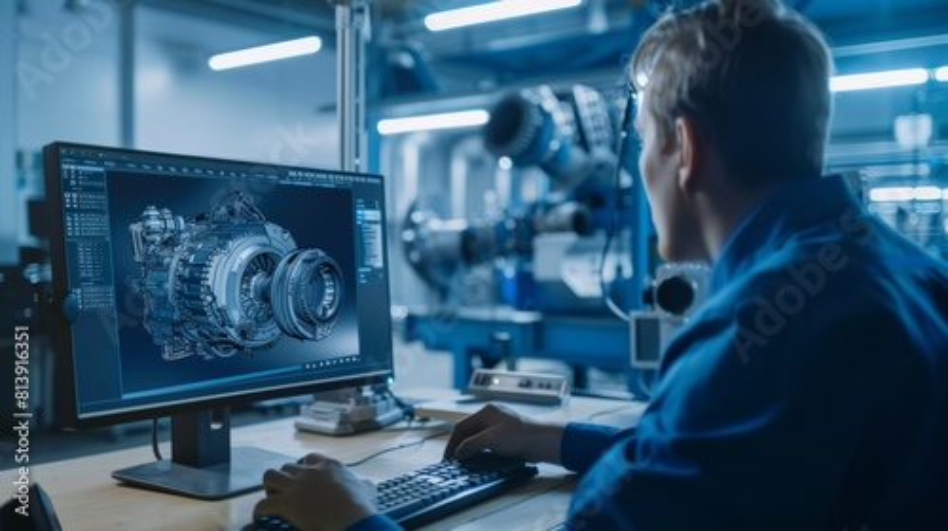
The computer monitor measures 1.7 feet across.
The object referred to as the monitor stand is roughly 1.0 feet long.
